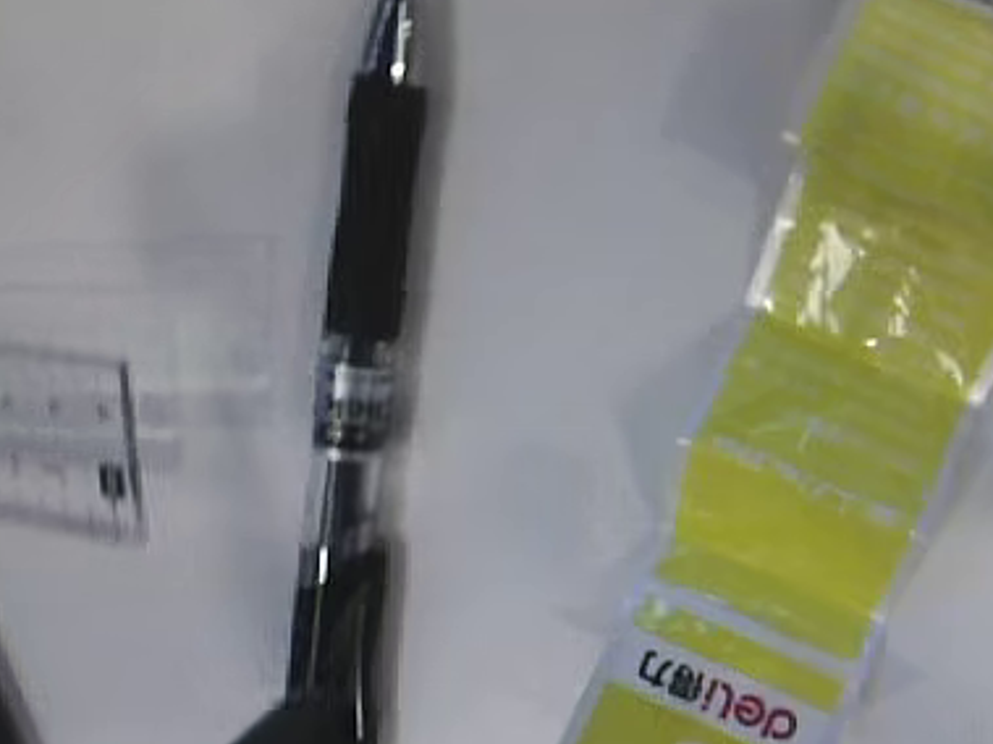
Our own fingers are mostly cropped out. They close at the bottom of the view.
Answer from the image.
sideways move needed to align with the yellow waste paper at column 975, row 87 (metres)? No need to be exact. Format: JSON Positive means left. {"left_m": -0.04}
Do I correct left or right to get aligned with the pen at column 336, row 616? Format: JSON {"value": "left"}
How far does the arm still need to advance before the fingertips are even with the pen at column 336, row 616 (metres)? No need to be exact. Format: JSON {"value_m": 0.08}
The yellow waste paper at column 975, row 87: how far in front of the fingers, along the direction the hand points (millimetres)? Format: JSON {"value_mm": 59}
